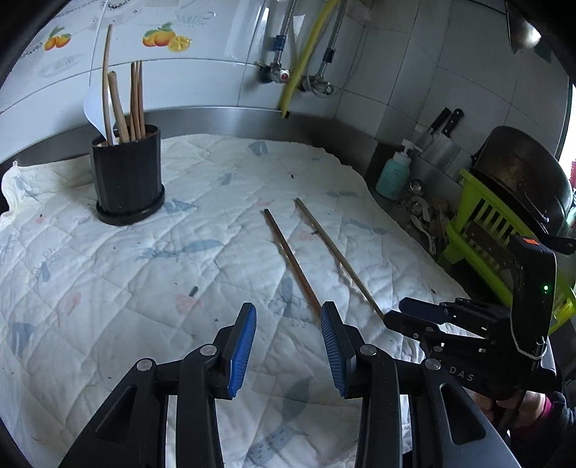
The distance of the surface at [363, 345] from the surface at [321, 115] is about 661 millimetres.
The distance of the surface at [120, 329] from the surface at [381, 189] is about 590 millimetres.
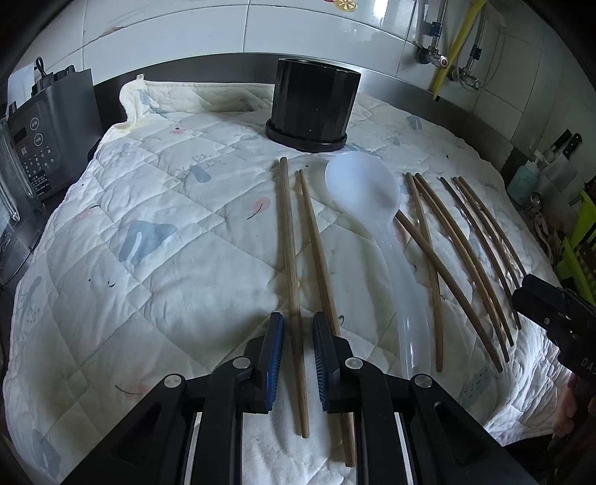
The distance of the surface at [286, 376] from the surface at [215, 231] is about 110 millimetres.
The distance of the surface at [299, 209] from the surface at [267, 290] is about 80 millimetres.
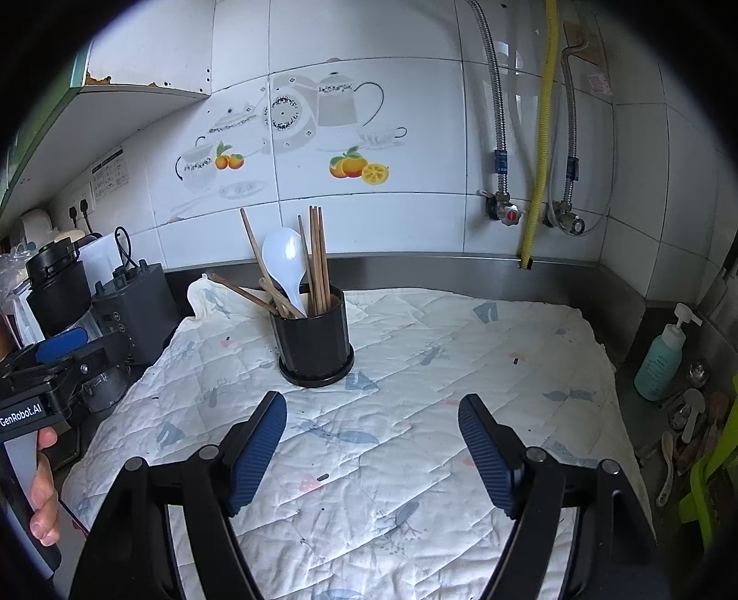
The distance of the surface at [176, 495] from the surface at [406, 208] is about 488 millimetres.
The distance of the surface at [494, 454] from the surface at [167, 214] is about 693 millimetres.
